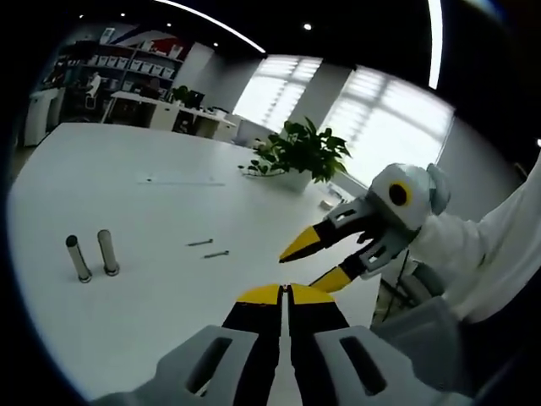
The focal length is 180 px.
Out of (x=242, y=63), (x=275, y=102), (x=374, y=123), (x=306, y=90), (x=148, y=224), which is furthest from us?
(x=242, y=63)

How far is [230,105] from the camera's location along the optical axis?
3.952m

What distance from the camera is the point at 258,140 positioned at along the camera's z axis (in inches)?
67.33

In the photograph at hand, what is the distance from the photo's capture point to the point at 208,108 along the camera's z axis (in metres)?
3.157

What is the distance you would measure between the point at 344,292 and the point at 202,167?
1.967ft

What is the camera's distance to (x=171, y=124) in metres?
2.167

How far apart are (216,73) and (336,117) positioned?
426.2 cm

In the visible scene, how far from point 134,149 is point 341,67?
3232mm

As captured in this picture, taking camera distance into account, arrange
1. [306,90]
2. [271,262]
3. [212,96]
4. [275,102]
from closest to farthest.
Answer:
[271,262] → [306,90] → [275,102] → [212,96]

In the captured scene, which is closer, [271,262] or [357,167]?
[271,262]

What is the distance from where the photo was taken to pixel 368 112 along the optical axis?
7.140 ft

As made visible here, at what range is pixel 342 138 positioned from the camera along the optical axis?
2.425m

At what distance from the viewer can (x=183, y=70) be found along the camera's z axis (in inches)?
129.26

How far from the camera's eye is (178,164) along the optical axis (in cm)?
52.4

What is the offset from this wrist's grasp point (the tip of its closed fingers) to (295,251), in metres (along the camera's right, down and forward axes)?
(0.010, -0.013, 0.064)

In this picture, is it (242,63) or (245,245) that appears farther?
(242,63)

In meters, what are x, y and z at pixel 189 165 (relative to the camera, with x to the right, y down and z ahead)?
(-0.328, -0.146, 0.562)

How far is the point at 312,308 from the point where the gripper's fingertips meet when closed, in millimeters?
41

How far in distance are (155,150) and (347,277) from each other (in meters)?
0.705

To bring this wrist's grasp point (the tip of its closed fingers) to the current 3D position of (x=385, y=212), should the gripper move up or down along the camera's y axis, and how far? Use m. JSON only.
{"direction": "up", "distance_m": 0.052}

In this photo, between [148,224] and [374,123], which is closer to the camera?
[148,224]

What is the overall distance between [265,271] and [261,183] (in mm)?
500

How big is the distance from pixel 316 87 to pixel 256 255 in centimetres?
313.5

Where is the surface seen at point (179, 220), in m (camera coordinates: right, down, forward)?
(-0.207, 0.028, 0.319)

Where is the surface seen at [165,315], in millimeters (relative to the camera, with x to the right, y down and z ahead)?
(-144, 134, 155)

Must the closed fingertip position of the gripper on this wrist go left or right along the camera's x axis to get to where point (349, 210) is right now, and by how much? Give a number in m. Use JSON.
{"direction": "right", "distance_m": 0.073}

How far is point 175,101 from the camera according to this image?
234.1 cm
